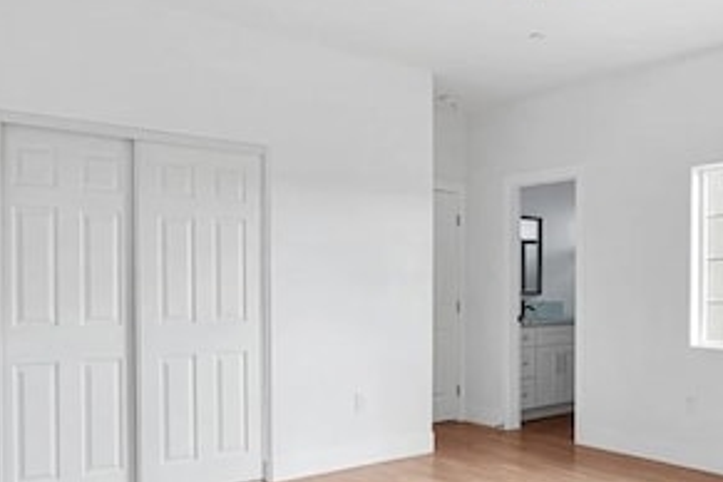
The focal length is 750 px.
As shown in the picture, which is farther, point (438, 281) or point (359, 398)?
point (438, 281)

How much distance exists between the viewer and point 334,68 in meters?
5.20

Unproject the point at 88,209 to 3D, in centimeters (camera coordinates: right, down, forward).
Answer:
(-143, -15, 437)

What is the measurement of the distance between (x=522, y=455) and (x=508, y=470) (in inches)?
18.3

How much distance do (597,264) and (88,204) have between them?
3455mm

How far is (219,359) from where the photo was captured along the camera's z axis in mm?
4704

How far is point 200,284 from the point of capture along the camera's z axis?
15.3 ft

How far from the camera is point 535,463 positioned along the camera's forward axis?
5071 millimetres

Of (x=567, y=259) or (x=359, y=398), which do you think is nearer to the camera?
(x=359, y=398)

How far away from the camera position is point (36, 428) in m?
4.15

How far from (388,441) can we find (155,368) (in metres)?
1.71

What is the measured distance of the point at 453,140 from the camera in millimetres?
6873

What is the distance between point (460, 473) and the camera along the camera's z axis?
16.0 feet

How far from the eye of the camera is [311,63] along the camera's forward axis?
511 centimetres

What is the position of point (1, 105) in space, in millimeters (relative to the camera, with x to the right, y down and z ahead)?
(-1728, -647, 4122)

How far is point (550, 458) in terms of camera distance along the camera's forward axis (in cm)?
520

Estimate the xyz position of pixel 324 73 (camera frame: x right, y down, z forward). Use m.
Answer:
(-0.21, -1.09, 5.16)

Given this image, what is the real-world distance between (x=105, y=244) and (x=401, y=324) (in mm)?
2036

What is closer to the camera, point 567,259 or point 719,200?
point 719,200

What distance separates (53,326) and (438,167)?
362cm

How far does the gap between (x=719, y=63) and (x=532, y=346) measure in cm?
309
